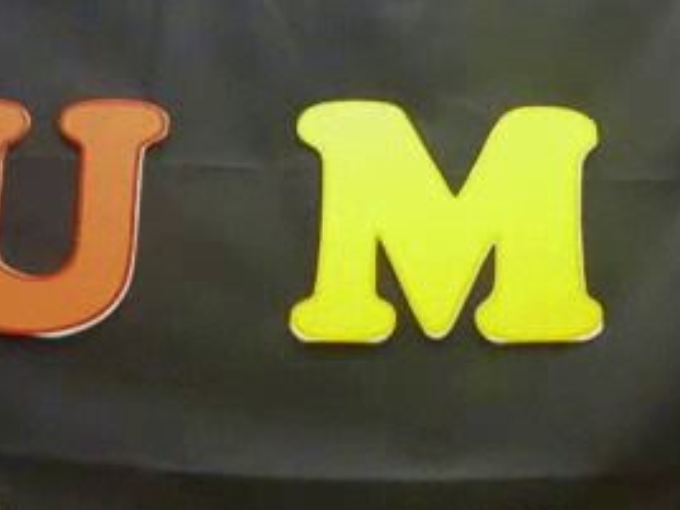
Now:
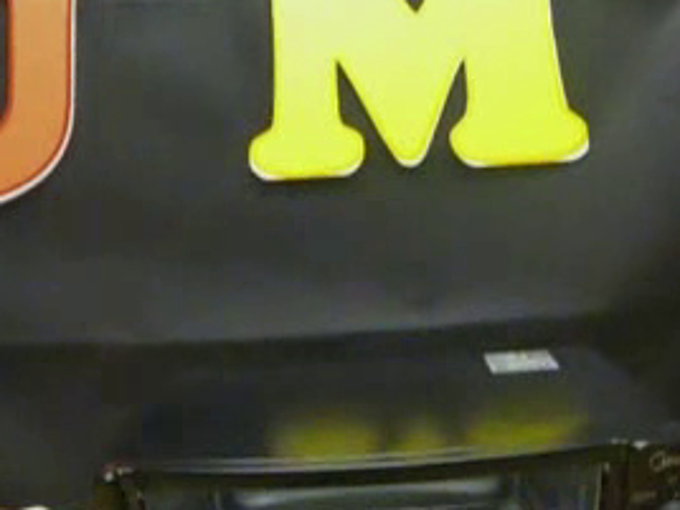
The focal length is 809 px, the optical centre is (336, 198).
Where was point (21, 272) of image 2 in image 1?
[76, 397]
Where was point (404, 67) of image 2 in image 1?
[439, 246]
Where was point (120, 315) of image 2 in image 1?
[162, 447]
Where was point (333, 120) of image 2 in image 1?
[369, 291]
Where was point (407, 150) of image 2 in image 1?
[434, 324]
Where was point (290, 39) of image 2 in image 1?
[336, 213]
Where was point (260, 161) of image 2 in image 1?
[299, 323]
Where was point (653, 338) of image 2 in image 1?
[646, 495]
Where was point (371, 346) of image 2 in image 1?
[384, 492]
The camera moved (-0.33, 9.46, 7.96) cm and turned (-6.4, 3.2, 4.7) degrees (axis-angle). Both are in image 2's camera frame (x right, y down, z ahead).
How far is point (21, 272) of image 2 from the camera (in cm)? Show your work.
Match in image 1: (76, 397)
Lens distortion: too large to triangulate
Depth by eye ~ 71.4 cm
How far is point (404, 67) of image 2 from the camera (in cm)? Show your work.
Match in image 1: (439, 246)
Lens distortion: too large to triangulate
Depth by eye ~ 75.8 cm
